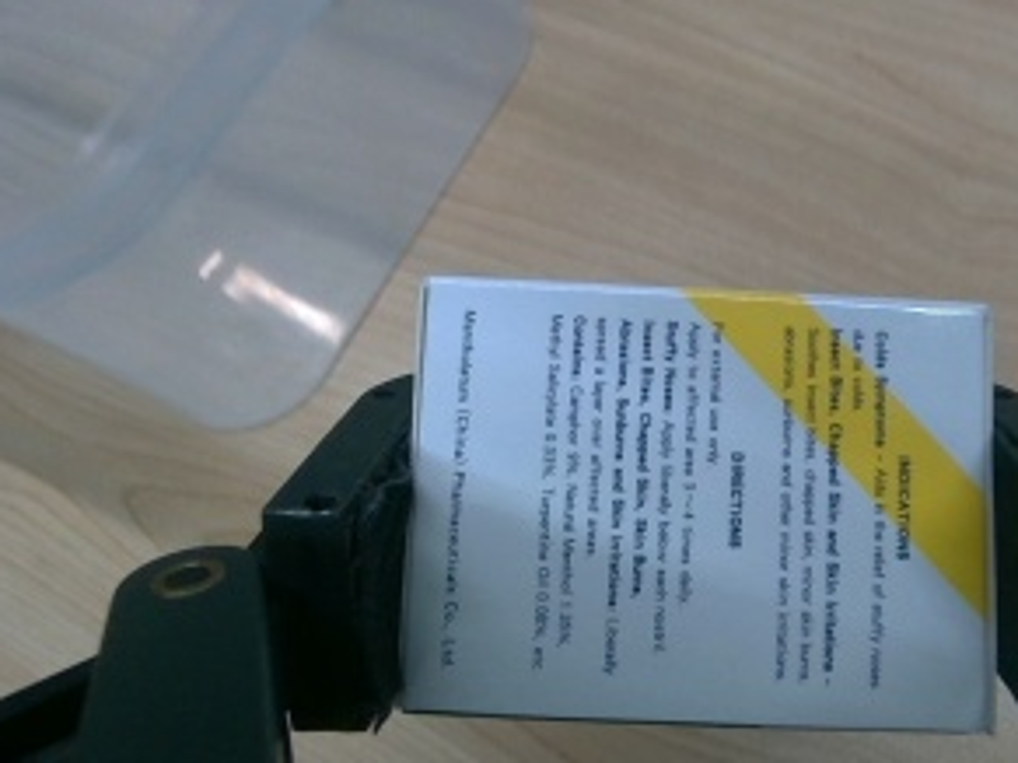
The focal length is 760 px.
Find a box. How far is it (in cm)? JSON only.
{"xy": [701, 526], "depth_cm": 7.6}
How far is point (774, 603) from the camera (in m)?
0.075
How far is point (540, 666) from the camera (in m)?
0.074
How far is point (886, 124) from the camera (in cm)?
24.3
